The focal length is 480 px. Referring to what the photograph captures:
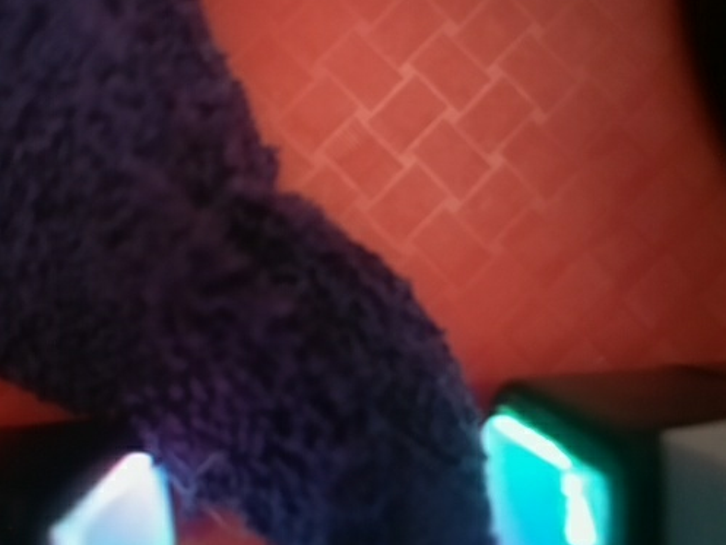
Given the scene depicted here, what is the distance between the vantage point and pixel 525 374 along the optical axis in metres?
0.066

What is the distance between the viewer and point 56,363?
2.24 inches

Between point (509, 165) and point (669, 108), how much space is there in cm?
2.5

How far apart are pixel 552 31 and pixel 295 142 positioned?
3.8cm

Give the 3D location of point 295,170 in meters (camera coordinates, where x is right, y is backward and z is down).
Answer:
(-0.009, -0.062, -0.013)

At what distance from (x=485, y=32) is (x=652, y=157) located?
0.094 ft

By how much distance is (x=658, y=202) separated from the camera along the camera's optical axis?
6.7cm

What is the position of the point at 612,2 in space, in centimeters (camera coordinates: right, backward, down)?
(3.5, -6.7, -3.8)

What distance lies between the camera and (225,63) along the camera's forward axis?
0.061 metres

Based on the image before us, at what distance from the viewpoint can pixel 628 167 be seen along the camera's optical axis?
0.067 m

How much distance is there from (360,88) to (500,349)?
0.129 ft

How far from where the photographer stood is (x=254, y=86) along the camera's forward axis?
62 millimetres

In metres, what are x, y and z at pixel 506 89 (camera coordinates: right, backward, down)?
(0.019, -0.065, -0.024)

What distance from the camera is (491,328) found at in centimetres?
6.5

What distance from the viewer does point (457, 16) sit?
0.065 metres

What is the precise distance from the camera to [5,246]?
5.6cm
